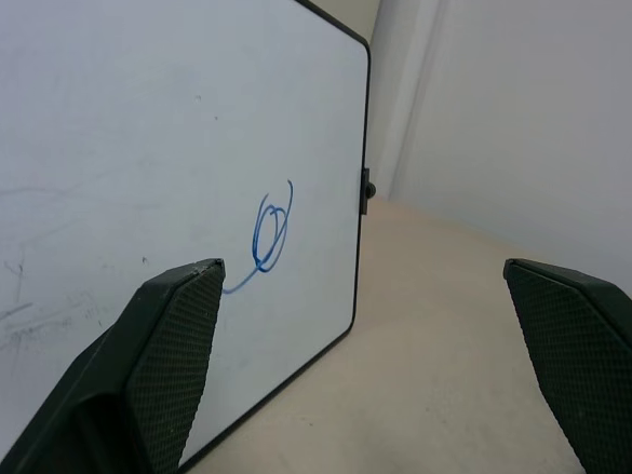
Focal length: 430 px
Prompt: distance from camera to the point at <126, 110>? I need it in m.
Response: 0.133

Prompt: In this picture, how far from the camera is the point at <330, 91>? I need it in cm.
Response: 23.8

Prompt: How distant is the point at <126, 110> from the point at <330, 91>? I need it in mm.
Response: 132

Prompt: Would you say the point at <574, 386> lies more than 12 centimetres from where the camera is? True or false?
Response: False.

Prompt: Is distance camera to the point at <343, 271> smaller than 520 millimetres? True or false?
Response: True.

